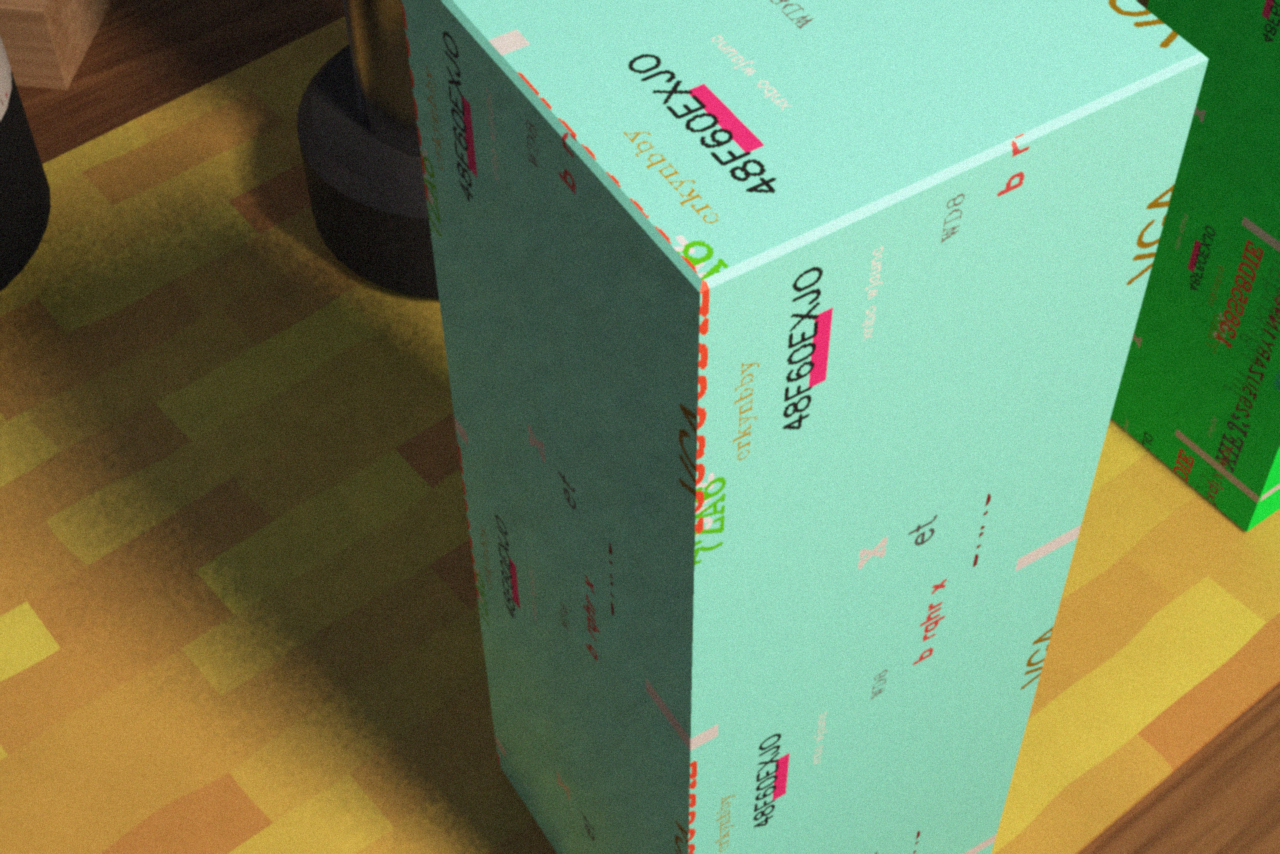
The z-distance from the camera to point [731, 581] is 25 cm.
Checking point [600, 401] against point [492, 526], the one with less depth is point [600, 401].
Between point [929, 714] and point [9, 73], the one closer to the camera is point [929, 714].
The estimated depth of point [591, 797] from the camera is 34 cm.
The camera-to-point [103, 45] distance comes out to 55 cm.
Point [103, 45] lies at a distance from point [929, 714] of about 34 cm.
